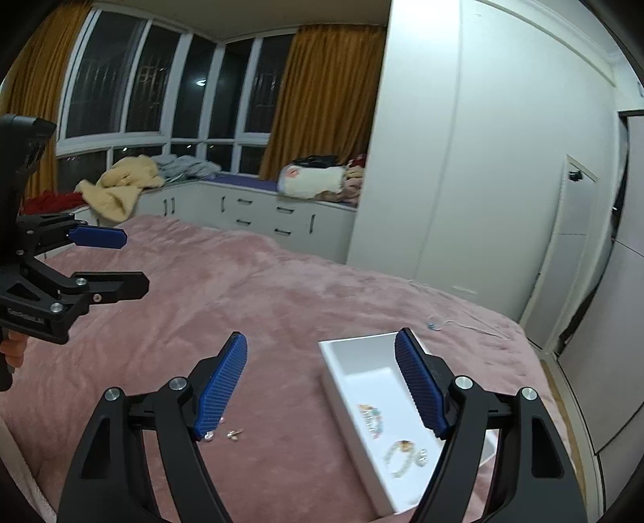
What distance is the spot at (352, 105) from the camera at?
Somewhere near 66.6 inches.
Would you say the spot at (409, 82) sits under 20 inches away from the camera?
nope
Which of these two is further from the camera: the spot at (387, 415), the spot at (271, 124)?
The spot at (271, 124) is further.
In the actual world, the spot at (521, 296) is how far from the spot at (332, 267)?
That's roughly 50.1 inches.
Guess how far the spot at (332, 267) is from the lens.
About 32.6 inches.
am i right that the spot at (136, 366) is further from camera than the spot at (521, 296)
nope
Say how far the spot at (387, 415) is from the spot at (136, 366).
Somewhere around 17.6 inches.
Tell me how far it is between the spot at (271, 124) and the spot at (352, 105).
approx 33.7 inches
